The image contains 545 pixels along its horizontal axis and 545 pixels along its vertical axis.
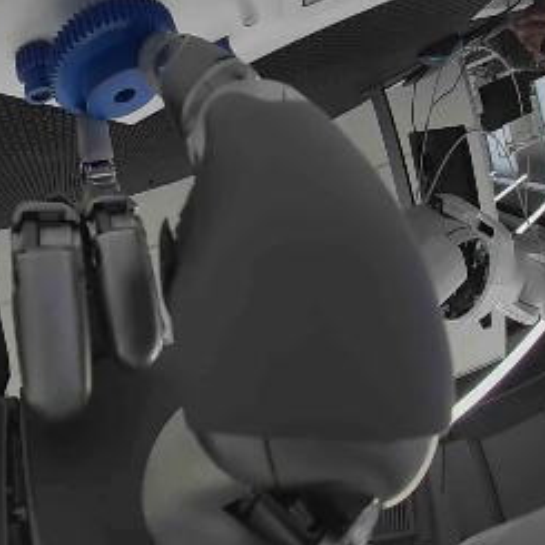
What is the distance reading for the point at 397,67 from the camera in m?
0.610

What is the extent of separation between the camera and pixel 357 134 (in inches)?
52.95

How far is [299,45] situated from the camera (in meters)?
0.265

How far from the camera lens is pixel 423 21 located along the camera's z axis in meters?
0.347

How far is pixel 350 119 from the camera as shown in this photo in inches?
51.97

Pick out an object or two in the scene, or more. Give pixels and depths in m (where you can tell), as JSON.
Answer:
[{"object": "short blue peg", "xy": [38, 65], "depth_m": 0.097}, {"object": "gear", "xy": [112, 54]}]

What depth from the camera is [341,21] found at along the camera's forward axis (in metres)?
0.252

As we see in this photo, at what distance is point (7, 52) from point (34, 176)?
28.1 centimetres

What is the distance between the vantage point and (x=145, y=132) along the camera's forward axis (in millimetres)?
330

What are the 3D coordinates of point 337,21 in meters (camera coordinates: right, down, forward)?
(0.067, -0.166, 0.226)

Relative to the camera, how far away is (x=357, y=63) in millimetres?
437

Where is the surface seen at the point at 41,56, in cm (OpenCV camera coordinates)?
(-10.7, -7.9, 9.6)
